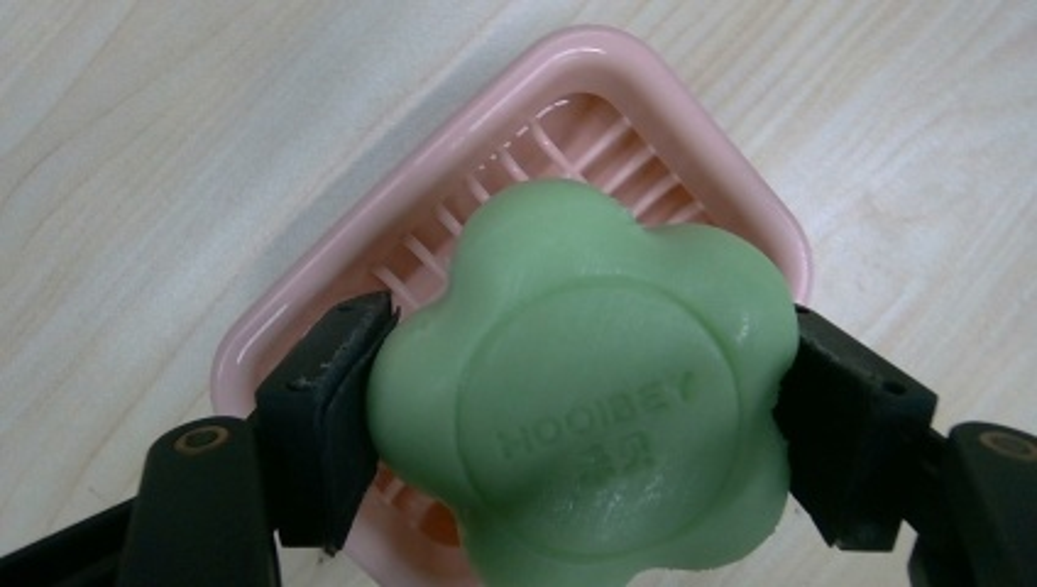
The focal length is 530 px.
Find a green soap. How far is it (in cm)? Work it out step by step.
Position in the image: (573, 385)
Endpoints: (373, 377), (776, 391)
Size in the image = sqrt((776 - 373)**2 + (391 - 377)**2) = 403 px
Real size ~ 5.8 cm
Depth = focal length * real size / size in the image = 530 * 5.8 / 403 = 7.6 cm
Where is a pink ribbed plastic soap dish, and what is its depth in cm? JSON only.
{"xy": [588, 116], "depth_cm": 13.4}
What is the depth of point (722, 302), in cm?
7.2
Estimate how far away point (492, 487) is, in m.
0.074
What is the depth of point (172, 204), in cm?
13.7
